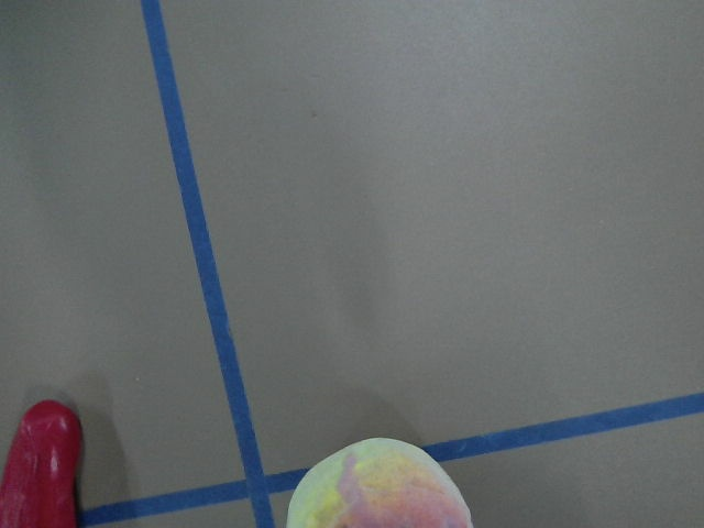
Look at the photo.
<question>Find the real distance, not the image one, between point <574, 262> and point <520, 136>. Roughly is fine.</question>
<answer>roughly 7 centimeters</answer>
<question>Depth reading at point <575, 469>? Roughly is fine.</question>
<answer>roughly 26 centimeters</answer>
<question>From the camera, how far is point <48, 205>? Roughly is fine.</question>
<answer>roughly 28 centimeters</answer>
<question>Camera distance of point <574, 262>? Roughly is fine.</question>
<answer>roughly 26 centimeters</answer>
